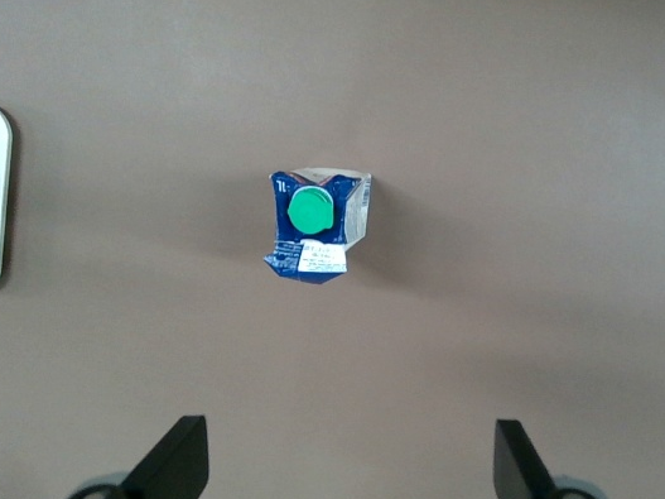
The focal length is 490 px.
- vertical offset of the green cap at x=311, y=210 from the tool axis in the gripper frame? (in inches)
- The gripper should go 2.7 in up.
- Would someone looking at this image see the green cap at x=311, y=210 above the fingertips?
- Yes.
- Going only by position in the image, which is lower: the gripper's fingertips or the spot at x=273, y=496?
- The spot at x=273, y=496 is lower in the image.
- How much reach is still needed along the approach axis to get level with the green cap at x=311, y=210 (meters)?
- The green cap at x=311, y=210: 0.192 m.
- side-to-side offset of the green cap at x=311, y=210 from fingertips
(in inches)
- About 1.7 in to the left, I think.
